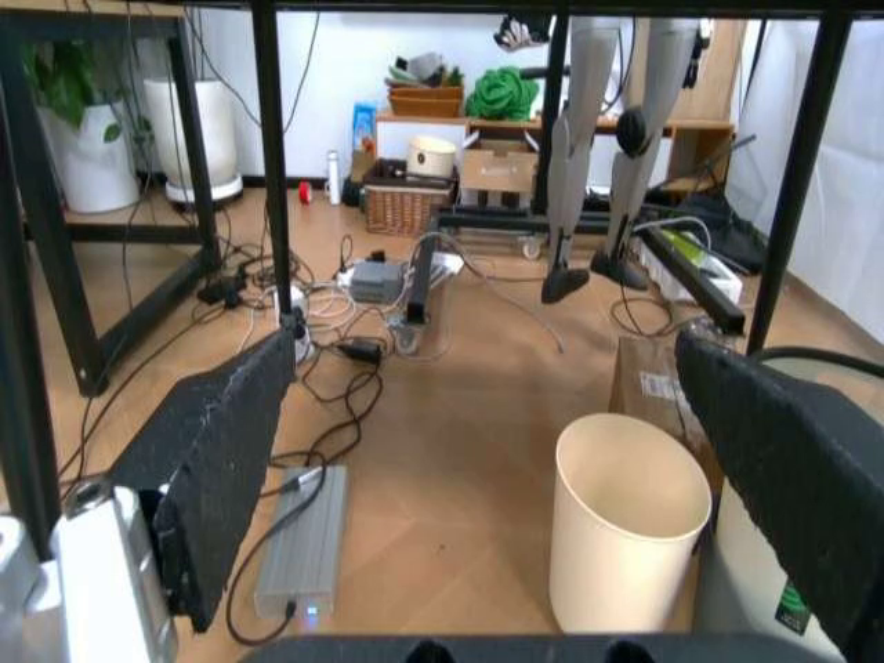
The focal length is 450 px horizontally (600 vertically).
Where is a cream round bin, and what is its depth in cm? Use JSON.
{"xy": [633, 497], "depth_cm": 76.5}
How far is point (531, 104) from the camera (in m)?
2.245
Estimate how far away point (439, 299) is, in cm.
168.1
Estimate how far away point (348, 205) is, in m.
2.525
